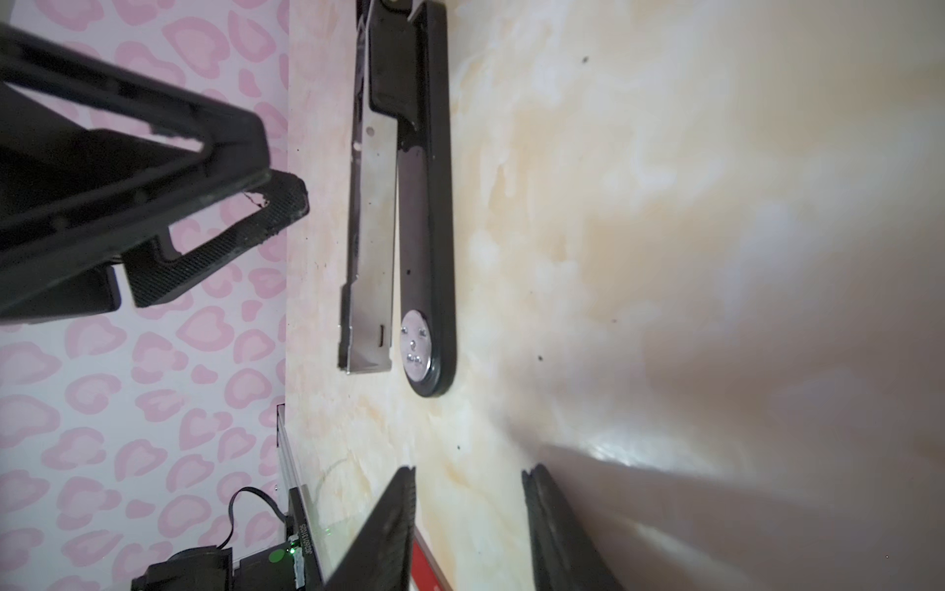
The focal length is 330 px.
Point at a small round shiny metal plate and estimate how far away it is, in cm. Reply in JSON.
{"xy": [416, 345], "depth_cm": 13.7}
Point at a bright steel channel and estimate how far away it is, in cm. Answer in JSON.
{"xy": [373, 230], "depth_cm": 15.4}
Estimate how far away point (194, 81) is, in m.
0.50
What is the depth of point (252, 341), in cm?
60.0
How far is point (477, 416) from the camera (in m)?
0.12
